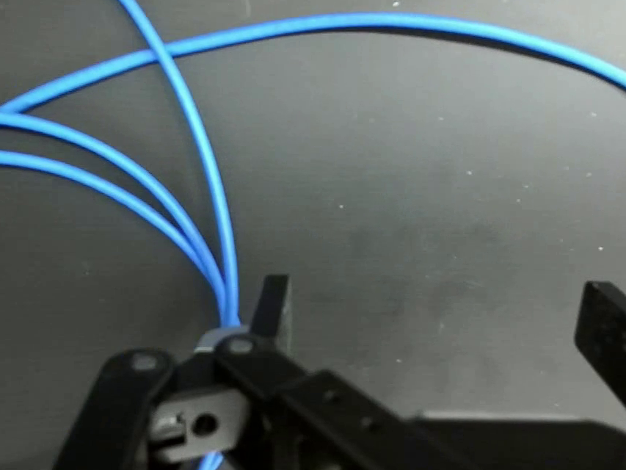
Q: Tell me if point [290, 431] is nearer to the camera than 5 cm. Return a boolean.
A: False
Q: What's the depth to point [210, 2]?
A: 24.1 cm
Q: Quick one: depth of point [586, 1]?
A: 24.7 cm
Q: Is point [522, 62] in excess of 11 cm from the lens? Return a boolean.
A: True
Q: How far does point [258, 72] lie from the point of view of this shot?
A: 24.9 cm
